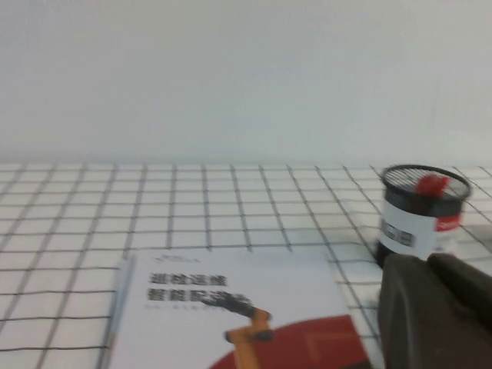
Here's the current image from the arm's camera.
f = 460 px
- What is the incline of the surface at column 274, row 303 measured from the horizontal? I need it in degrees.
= 0
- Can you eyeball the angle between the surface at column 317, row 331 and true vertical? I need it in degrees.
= 89
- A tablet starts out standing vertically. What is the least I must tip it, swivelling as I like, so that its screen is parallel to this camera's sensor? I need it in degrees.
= 23
